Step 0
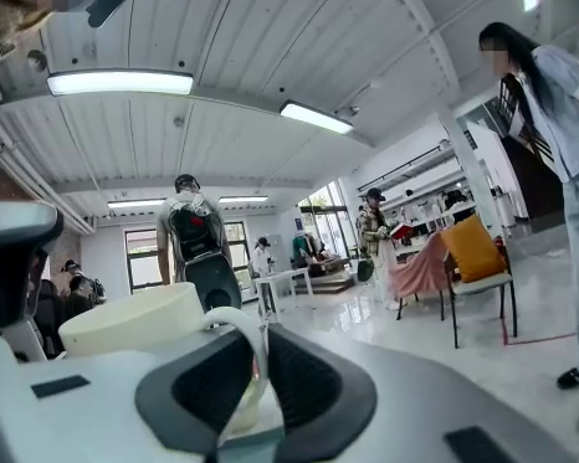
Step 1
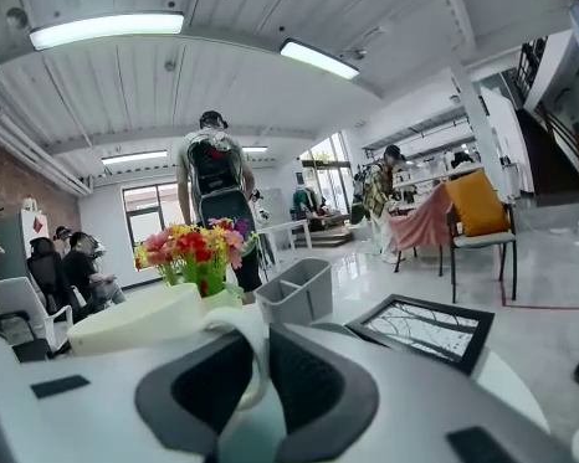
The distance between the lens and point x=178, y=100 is 2.09 meters.
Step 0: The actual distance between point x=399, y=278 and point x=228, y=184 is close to 3.31 meters.
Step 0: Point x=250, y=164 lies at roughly 3.40 meters from the camera.
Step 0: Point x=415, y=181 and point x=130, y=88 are 5.14 meters apart.
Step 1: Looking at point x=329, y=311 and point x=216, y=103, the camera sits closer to point x=329, y=311.
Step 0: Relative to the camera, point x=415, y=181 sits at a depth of 3.94 meters.
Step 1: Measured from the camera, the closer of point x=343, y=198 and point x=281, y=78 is point x=281, y=78.
